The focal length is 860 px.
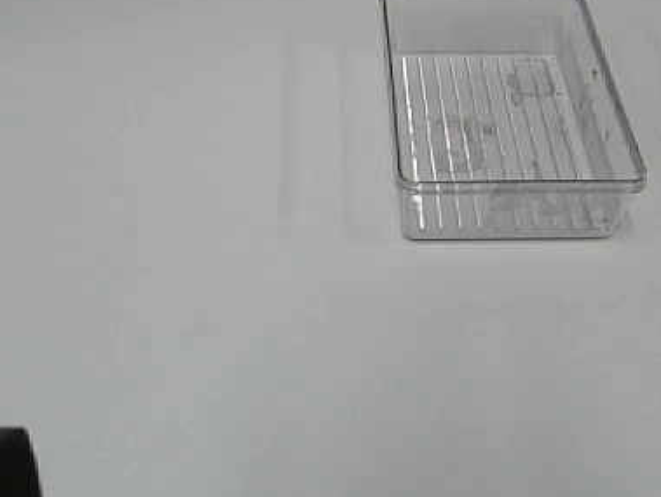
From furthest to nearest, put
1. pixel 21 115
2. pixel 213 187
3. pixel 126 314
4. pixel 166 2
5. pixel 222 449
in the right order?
pixel 166 2 → pixel 21 115 → pixel 213 187 → pixel 126 314 → pixel 222 449

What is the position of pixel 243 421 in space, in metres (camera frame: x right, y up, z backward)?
(-0.040, -0.080, -0.404)

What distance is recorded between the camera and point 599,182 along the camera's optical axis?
1.480 ft

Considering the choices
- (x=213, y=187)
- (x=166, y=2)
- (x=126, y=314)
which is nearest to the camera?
(x=126, y=314)

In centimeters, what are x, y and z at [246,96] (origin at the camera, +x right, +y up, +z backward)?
(-5.3, 9.7, -55.9)

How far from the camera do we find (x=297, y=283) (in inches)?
18.05

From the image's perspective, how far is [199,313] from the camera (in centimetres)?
44.6

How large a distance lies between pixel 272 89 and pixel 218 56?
5.0cm

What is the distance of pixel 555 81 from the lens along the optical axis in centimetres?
56.9

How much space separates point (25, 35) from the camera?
0.60 meters

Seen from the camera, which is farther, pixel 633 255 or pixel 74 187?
pixel 74 187

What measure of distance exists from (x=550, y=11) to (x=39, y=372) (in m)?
0.39

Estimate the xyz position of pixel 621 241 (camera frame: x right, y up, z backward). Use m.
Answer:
(0.164, 0.004, -0.475)

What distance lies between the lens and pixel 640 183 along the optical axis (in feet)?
1.47

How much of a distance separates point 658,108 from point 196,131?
0.30 meters

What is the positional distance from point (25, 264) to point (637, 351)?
0.32m

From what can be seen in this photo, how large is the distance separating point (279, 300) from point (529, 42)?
0.27m

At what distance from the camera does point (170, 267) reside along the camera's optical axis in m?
0.47

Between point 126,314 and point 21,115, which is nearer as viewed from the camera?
point 126,314

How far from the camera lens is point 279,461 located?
1.280ft

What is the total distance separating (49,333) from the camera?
43.9 centimetres

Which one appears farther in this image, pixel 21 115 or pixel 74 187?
pixel 21 115

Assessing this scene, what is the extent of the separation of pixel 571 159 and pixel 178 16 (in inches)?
11.47
